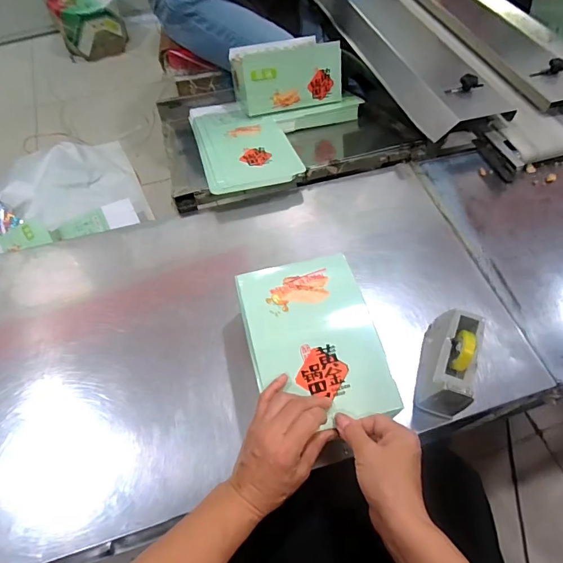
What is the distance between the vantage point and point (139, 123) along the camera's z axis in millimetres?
1663

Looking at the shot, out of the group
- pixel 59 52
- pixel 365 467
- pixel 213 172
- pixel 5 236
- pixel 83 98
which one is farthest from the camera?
pixel 59 52

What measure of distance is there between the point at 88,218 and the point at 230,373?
92.3cm

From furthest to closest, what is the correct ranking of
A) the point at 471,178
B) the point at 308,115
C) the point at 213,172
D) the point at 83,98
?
the point at 83,98, the point at 308,115, the point at 471,178, the point at 213,172

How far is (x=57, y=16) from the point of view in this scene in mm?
1848

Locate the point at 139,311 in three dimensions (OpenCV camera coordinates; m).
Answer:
(-0.247, 0.052, 0.698)

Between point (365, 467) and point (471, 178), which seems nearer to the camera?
point (365, 467)

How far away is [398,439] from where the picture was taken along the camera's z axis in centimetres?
42.2

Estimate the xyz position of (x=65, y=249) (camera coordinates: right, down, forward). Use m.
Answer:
(-0.401, -0.059, 0.745)

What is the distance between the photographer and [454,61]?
1.011 meters

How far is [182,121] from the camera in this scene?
110.7cm

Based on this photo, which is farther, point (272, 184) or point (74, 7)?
point (74, 7)

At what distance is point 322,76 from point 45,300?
0.784 meters

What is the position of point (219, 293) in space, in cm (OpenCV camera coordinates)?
(-10.9, 2.0, 71.2)

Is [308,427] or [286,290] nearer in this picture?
[308,427]

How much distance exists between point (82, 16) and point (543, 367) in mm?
2221

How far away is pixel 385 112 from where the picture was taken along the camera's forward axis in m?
1.000

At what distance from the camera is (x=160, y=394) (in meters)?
0.607

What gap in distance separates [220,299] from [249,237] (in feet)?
0.492

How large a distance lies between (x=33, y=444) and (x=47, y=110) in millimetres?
1607

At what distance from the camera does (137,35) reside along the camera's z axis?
2188mm

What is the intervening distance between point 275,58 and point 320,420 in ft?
2.703

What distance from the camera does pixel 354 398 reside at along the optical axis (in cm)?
48.9
